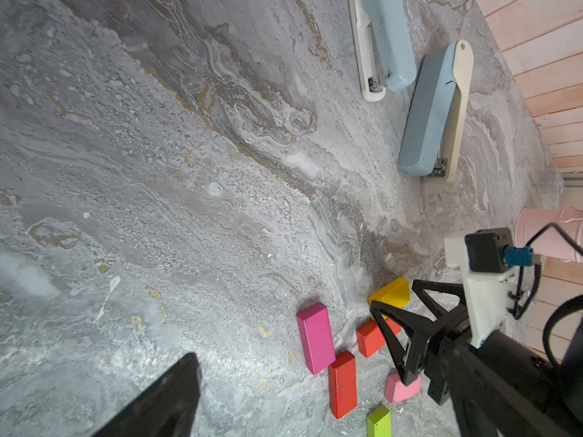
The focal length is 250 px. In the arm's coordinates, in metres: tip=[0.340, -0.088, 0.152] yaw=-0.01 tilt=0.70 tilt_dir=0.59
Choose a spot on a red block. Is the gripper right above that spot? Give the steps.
Red block: pixel (342, 370)
Going straight down, the gripper lands at: (229, 269)
Error right in the image ~ 0.109 m
Error up in the image ~ -0.118 m
Image right, in the arm's axes = (cos(yaw), sin(yaw)) = (cos(-0.01), sin(-0.01)) = (1.000, -0.010)
Image up, in the arm's axes = (-sin(yaw), cos(yaw)) = (0.010, 1.000)
Move = error right * image right + error up * image up = 0.109 * (1.000, -0.010) + (-0.118) * (0.010, 1.000) = (0.108, -0.119) m
New position = tip + move = (0.340, -0.088) + (0.108, -0.119) = (0.448, -0.207) m
Length of the move = sqrt(0.108**2 + (-0.119)**2) = 0.161 m
Lined up (within 0.02 m)? 0.161 >= 0.02, so no
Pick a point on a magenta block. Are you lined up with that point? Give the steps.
Magenta block: pixel (314, 326)
Going straight down, the gripper lands at: (229, 269)
Error right in the image ~ 0.074 m
Error up in the image ~ -0.061 m
Image right, in the arm's axes = (cos(yaw), sin(yaw)) = (cos(-0.01), sin(-0.01)) = (1.000, -0.010)
Image up, in the arm's axes = (-sin(yaw), cos(yaw)) = (0.010, 1.000)
Move = error right * image right + error up * image up = 0.074 * (1.000, -0.010) + (-0.061) * (0.010, 1.000) = (0.073, -0.062) m
New position = tip + move = (0.340, -0.088) + (0.073, -0.062) = (0.413, -0.150) m
Length of the move = sqrt(0.073**2 + (-0.062)**2) = 0.096 m
Lined up (within 0.02 m)? 0.096 >= 0.02, so no
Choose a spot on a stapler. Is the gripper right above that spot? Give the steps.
Stapler: pixel (374, 3)
Going straight down, the gripper lands at: (229, 269)
Error right in the image ~ 0.118 m
Error up in the image ~ 0.211 m
Image right, in the arm's axes = (cos(yaw), sin(yaw)) = (cos(-0.01), sin(-0.01)) = (1.000, -0.010)
Image up, in the arm's axes = (-sin(yaw), cos(yaw)) = (0.010, 1.000)
Move = error right * image right + error up * image up = 0.118 * (1.000, -0.010) + 0.211 * (0.010, 1.000) = (0.120, 0.210) m
New position = tip + move = (0.340, -0.088) + (0.120, 0.210) = (0.460, 0.122) m
Length of the move = sqrt(0.120**2 + 0.210**2) = 0.242 m
Lined up (within 0.02 m)? 0.242 >= 0.02, so no
